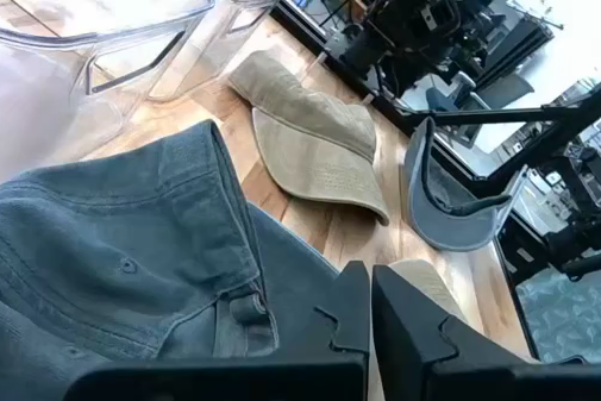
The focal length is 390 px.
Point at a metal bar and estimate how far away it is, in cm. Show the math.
Position in the image: (546, 113)
Edge pixels: (407, 119), (571, 114)
Span in pixels = √((571 - 407)² + (119 - 114)²) = 164 px
Physical span ≈ 29.3 cm
Distance = focal length · physical span / span in pixels = 390 · 29.3 / 164 = 69.7 cm
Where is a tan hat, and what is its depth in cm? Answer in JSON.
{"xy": [313, 130], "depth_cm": 42.1}
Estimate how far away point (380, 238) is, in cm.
39.8
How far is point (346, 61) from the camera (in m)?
0.72
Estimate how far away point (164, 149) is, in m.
0.20
